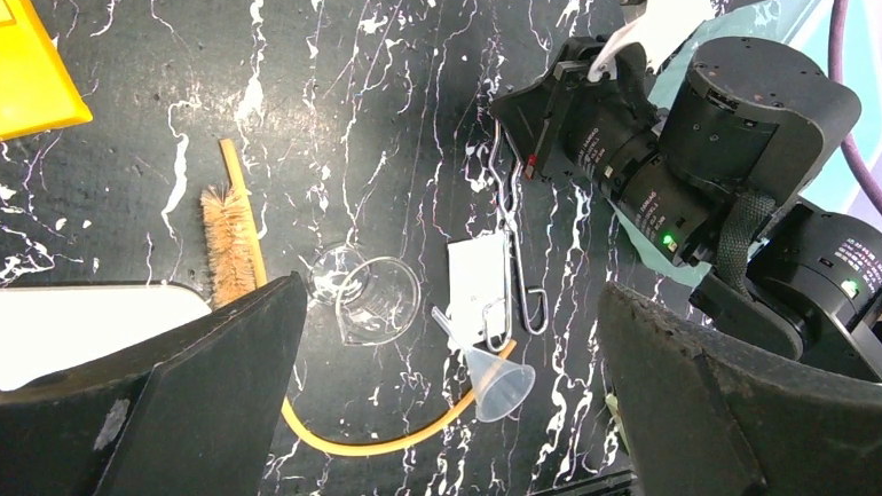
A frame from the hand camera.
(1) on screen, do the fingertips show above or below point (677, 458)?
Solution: above
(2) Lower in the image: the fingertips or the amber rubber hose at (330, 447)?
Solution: the amber rubber hose at (330, 447)
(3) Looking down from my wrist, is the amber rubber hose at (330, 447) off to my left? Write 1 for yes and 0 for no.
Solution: 1
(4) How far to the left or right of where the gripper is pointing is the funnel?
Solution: 4.5 cm right
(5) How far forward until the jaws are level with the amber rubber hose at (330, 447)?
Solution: 3.0 cm
